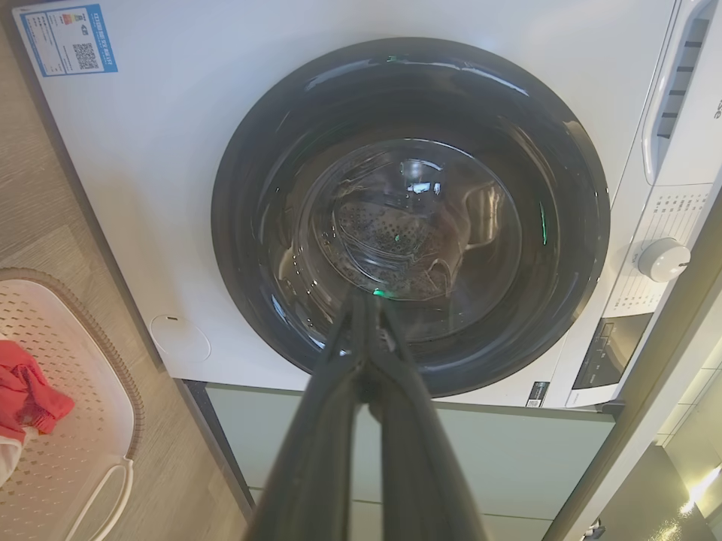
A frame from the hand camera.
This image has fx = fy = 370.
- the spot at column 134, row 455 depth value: 18.6 in
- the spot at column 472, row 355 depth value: 20.7 in
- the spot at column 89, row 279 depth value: 22.4 in
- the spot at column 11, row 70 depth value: 17.1 in
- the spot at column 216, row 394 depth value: 29.9 in
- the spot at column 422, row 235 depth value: 19.2 in
